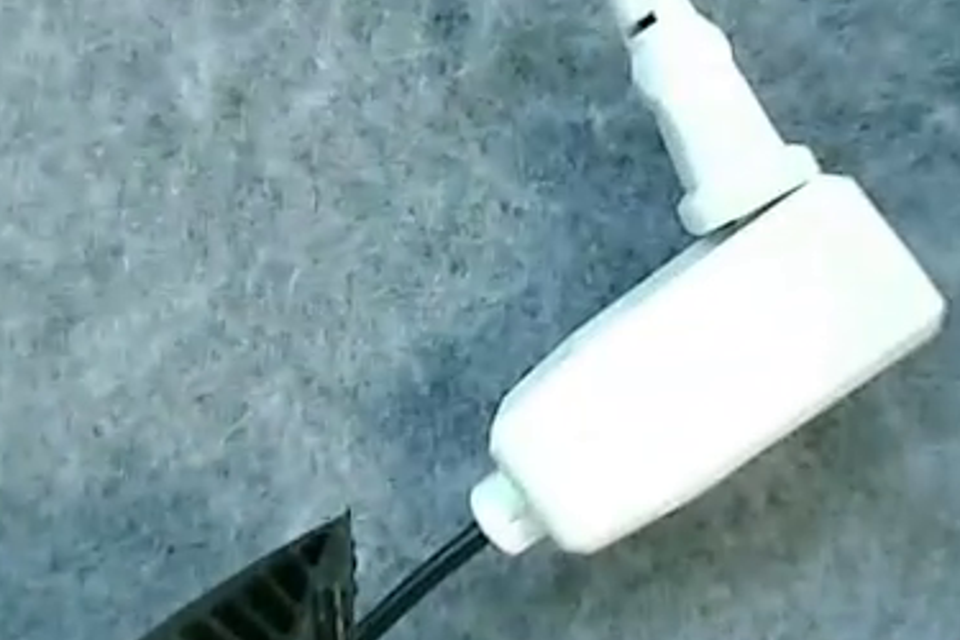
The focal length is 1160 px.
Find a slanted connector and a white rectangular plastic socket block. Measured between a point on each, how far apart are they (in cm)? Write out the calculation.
Slanted connector: at (733, 160), depth ≈ 14.8 cm
White rectangular plastic socket block: at (784, 313), depth ≈ 14.6 cm
Difference in the image plane ≈ 2.0 cm
Depth difference = 14.8 - 14.6 = 0.2 cm
Straight-line distance = √(difference in the image plane² + depth difference²) = √(2.0² + 0.2²) = 2.0 cm
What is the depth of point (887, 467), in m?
0.174
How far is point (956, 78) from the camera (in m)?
0.168
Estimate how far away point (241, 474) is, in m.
0.195
